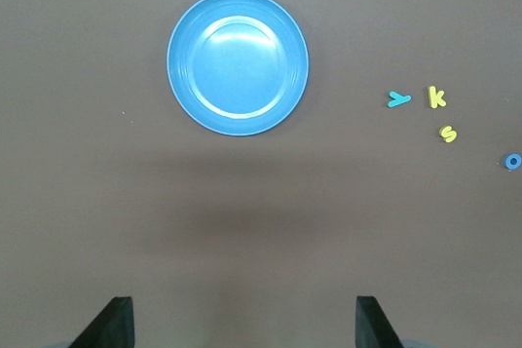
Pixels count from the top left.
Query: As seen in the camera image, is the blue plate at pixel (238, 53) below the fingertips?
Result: No.
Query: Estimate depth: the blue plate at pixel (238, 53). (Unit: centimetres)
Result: 54.0 centimeters.
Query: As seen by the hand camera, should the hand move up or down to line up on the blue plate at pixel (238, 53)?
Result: Up from the camera's view.
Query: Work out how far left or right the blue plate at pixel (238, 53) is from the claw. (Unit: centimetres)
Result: Around 3.6 centimeters to the left.
